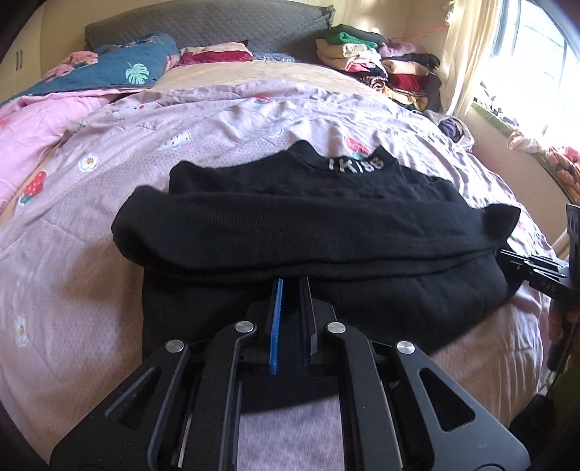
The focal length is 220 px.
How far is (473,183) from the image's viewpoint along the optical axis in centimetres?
36.4

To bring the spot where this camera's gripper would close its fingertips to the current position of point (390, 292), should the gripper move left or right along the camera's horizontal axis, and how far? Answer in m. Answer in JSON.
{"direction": "right", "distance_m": 0.070}

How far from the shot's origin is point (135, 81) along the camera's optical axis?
1.684 ft

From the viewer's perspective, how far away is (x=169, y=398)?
4.3cm

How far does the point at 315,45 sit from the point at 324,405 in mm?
2146

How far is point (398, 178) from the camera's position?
0.28m

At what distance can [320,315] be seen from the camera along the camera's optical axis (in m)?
0.09

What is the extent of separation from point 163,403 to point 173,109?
465 mm

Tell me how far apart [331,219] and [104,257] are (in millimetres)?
191

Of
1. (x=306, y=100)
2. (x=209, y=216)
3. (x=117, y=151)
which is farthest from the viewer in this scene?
(x=306, y=100)

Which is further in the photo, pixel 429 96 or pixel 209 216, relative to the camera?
pixel 429 96

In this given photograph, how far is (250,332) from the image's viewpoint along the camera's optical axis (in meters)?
0.07

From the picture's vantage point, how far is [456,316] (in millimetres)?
138

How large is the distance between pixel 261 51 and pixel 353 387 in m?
1.99

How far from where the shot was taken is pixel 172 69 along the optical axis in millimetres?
917

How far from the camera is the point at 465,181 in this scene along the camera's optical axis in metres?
0.36

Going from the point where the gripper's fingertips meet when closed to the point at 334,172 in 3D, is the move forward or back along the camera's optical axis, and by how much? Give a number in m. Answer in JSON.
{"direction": "forward", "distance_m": 0.123}

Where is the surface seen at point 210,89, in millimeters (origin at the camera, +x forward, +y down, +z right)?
(393, -309, -173)

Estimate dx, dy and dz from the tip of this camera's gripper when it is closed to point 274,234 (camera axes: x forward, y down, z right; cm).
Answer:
(1.0, -3.2, -0.9)

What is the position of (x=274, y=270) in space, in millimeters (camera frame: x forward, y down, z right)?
(131, 23, -9)

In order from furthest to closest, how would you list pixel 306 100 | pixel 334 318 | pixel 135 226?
pixel 306 100
pixel 135 226
pixel 334 318

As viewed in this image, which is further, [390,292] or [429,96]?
[429,96]

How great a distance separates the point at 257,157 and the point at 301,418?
268mm

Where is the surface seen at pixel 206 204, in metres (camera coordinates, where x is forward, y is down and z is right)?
(0.141, -0.018, -0.055)

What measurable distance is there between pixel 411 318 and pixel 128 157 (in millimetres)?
364

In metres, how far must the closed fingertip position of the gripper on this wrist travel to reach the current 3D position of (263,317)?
0.04
